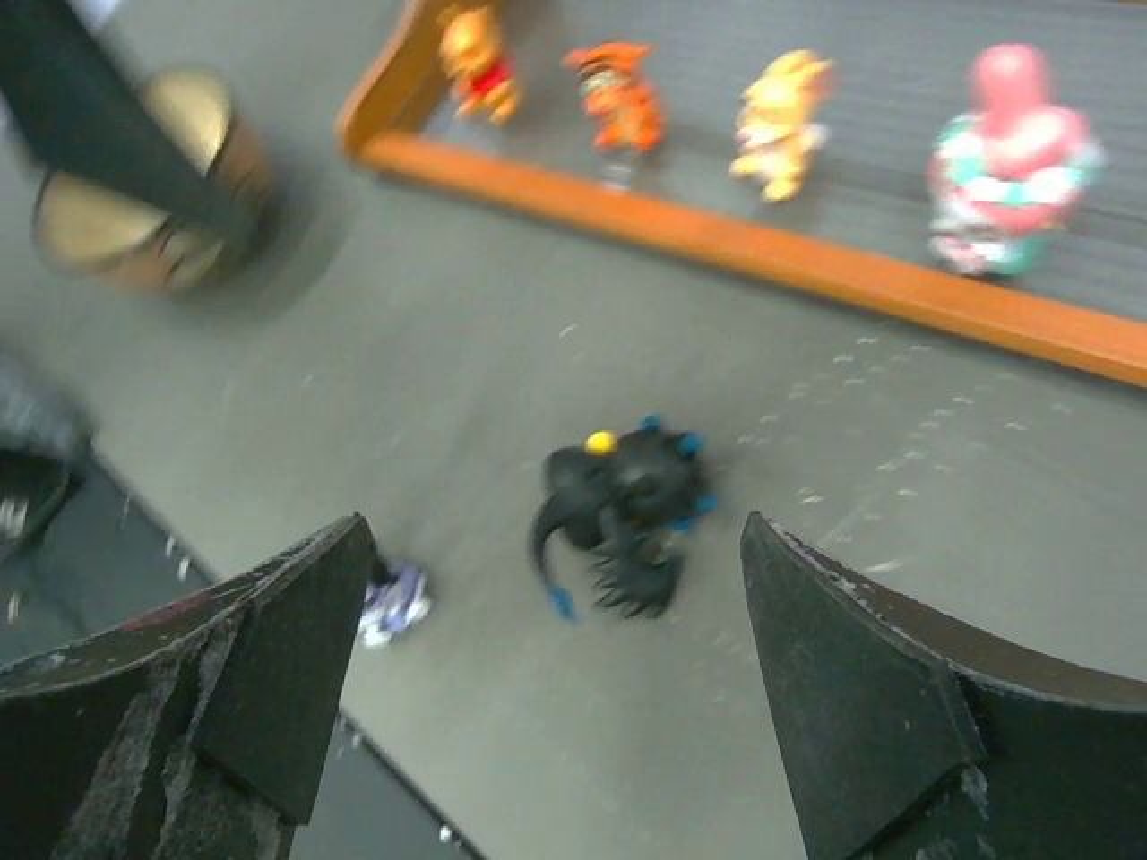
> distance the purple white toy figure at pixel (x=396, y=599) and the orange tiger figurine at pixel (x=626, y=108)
23.4 cm.
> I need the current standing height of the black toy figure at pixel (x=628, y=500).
3.6 cm.
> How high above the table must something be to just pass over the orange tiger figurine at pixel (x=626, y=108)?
6.2 cm.
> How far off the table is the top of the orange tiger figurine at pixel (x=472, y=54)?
6.2 cm.
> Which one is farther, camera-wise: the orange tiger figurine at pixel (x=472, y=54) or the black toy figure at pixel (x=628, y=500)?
The orange tiger figurine.
